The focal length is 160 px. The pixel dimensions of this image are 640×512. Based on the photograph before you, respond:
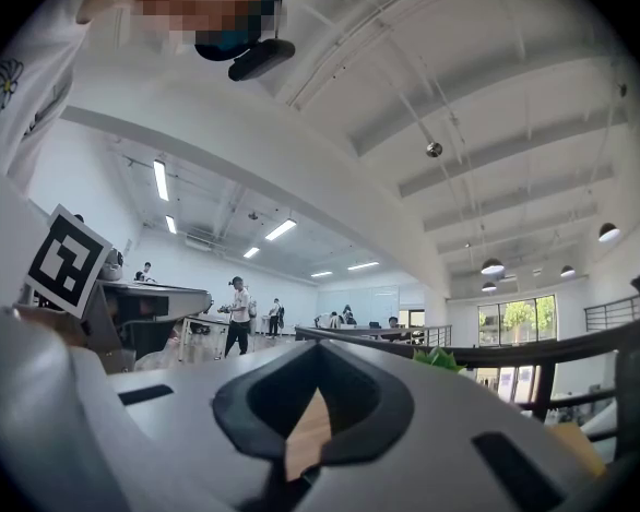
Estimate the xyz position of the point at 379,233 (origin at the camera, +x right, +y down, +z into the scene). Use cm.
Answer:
(90.6, -35.2, 242.6)

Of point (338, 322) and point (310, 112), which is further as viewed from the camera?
point (338, 322)

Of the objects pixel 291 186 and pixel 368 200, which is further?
pixel 368 200

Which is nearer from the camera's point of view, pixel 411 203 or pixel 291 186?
pixel 291 186

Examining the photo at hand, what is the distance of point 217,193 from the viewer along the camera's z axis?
3224mm

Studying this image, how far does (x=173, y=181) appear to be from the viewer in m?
2.75

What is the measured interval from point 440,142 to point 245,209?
4.23 m

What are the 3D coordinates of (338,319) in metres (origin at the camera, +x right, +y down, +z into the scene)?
(0.328, 1.144, 2.849)

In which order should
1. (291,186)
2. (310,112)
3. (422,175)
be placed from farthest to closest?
(422,175) > (310,112) > (291,186)

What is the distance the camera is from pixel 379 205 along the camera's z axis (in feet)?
8.52

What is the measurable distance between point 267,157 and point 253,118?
20.10 inches

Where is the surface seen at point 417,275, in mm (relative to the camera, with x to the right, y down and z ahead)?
(2171, 428, 3349)

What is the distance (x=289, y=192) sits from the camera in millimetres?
1462

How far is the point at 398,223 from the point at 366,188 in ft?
3.43

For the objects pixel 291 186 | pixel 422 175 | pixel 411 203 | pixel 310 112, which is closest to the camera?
pixel 291 186

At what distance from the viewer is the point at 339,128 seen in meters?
2.11

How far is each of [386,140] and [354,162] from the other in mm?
573

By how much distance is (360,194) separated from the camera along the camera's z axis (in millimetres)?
2267

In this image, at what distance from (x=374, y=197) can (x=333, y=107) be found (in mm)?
1450

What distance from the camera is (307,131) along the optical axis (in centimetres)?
177.7

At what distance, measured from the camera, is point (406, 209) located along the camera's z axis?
348.2 cm

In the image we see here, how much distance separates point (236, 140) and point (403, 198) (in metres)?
3.19

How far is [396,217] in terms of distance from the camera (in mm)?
2996
